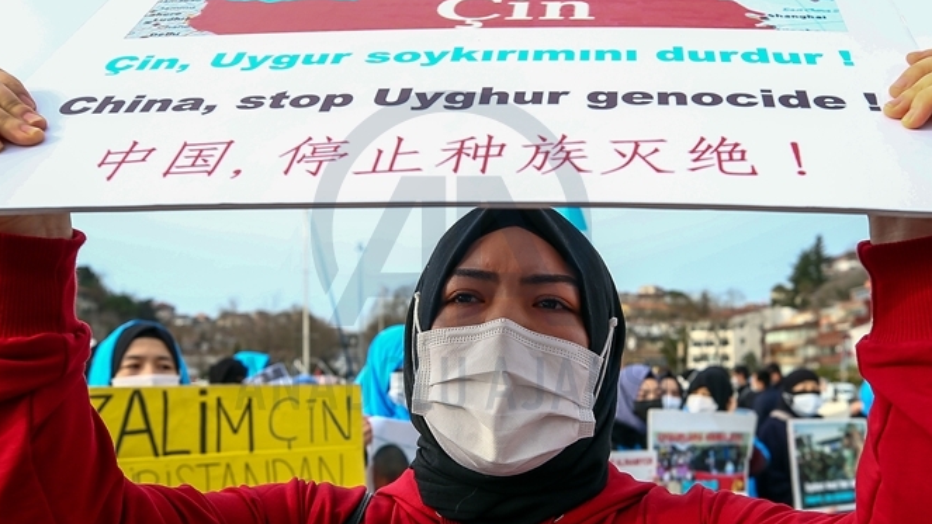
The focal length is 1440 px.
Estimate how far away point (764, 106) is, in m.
0.93
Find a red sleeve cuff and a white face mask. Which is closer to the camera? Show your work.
Red sleeve cuff: at (927, 287), depth ≈ 96.8 cm
White face mask: at (505, 394), depth ≈ 113.0 cm
Comparison: 96.8 < 113.0
Closer to the camera: red sleeve cuff
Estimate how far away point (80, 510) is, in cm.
102.0
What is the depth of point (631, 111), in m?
0.92
